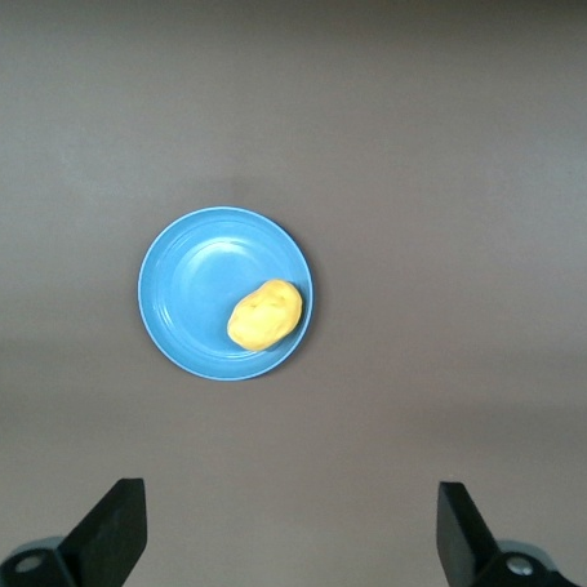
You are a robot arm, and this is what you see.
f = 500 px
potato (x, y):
(265,314)
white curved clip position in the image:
white curved clip not found
